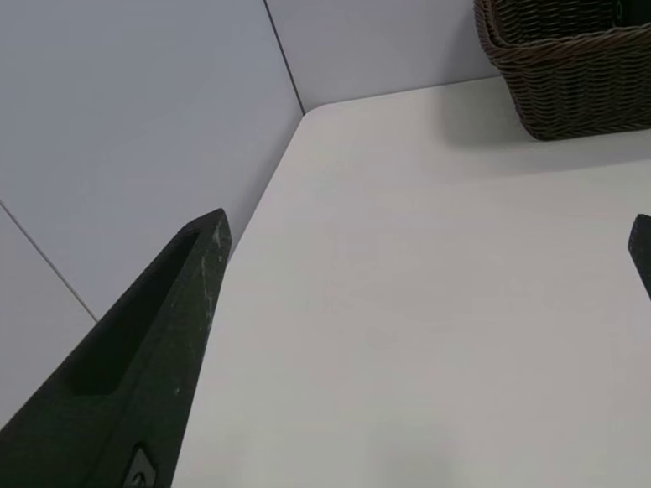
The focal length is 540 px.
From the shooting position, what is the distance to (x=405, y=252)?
406 mm

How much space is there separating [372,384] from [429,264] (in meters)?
0.107

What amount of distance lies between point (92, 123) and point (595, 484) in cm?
35.2

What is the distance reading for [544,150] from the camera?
17.91 inches

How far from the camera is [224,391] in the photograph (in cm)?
35.5

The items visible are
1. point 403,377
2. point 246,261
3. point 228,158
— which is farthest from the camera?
point 228,158

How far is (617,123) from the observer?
434mm

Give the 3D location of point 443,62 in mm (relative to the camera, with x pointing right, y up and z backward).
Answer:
(136, 209, -609)

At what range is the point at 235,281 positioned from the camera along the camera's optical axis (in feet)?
1.458

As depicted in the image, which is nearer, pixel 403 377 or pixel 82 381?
pixel 82 381

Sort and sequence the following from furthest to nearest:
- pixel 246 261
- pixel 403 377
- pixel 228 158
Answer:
pixel 228 158 → pixel 246 261 → pixel 403 377

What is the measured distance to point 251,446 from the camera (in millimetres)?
315

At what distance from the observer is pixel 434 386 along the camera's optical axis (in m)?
0.305

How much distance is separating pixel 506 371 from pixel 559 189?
18.0 cm

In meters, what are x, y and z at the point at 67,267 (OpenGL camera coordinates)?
(-0.149, -0.014, -0.334)

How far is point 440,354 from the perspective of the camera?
0.321 metres

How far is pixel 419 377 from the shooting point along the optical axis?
0.314 m

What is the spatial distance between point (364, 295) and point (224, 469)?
143 mm

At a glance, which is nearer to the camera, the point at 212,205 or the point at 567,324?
the point at 567,324

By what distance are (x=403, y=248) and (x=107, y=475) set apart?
352 mm

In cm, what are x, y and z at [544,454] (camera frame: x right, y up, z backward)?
(10.7, -10.3, -25.3)

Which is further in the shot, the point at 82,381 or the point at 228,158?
the point at 228,158

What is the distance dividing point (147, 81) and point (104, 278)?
152 millimetres
